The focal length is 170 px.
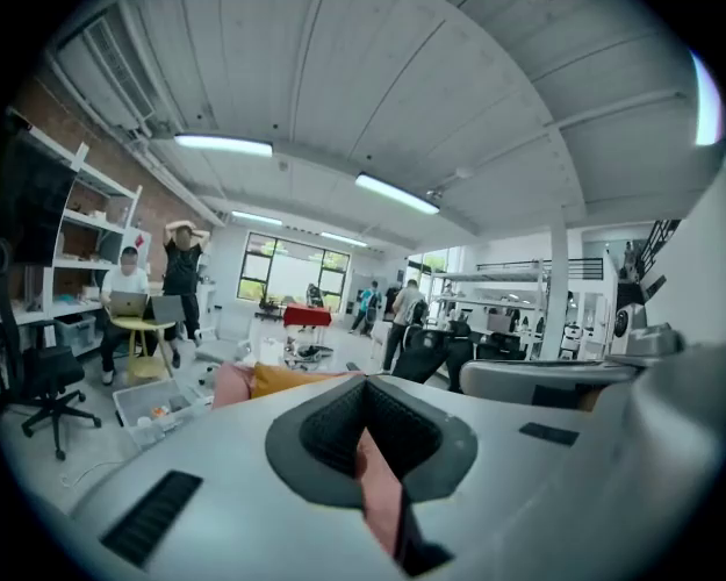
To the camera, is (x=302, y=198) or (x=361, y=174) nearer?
(x=361, y=174)

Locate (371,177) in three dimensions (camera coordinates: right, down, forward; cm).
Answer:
(8.9, -125.2, 173.1)

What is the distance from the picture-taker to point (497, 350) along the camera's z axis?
55.16 inches

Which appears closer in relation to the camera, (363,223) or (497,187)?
(497,187)

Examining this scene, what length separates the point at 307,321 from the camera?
3.074 meters

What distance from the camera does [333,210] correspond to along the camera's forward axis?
3625 mm

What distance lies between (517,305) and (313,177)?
3502 mm

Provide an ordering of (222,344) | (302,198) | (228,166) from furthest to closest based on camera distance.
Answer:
(302,198), (228,166), (222,344)

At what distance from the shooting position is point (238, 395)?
505 mm

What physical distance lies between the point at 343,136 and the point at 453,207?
2010 mm

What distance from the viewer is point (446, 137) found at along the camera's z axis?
1.303m

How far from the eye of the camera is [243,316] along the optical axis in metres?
1.794

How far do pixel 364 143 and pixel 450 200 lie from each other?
156.6cm

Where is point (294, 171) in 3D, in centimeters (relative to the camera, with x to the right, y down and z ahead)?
(-106.5, -185.0, 230.6)

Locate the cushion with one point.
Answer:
(287, 379)

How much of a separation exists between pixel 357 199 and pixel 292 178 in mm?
1188

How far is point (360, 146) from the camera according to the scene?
169.7cm

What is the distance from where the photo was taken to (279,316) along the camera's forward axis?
492.6cm
